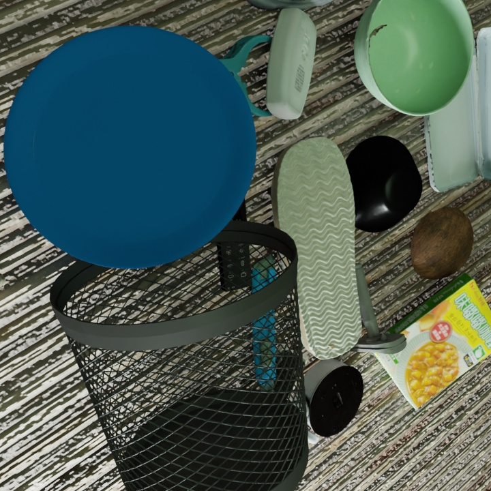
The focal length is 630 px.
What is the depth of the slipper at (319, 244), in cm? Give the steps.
Opposite edges: (310, 137), (324, 360)
Physical size across the view: about 26.5 cm
Apparent size = sqrt((324 - 310)^2 + (360 - 137)^2) = 223 px
Distance = focal length * physical size / apparent size = 630 * 26.5 / 223 = 74.9 cm
